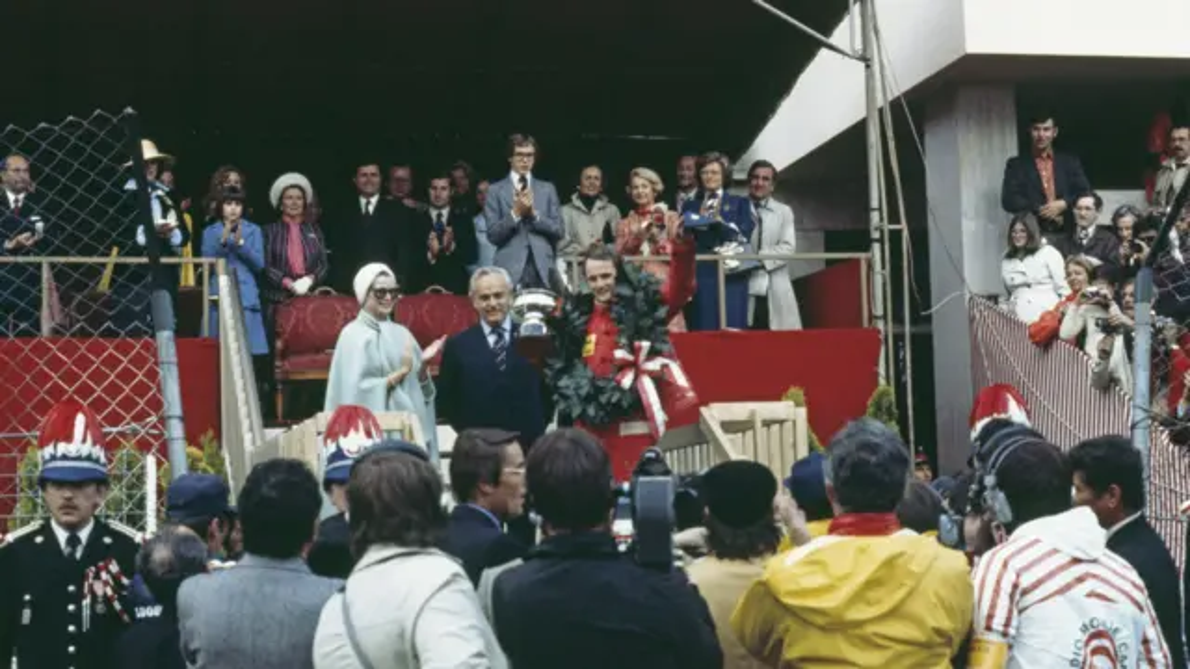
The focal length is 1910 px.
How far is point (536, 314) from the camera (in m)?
9.500
